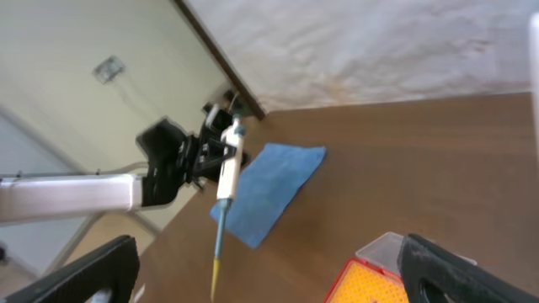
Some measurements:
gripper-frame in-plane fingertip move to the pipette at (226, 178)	Left by 7 cm, down by 16 cm.
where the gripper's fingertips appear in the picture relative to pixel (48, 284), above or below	Above.
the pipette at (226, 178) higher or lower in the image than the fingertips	Higher.
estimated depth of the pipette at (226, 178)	42 cm.
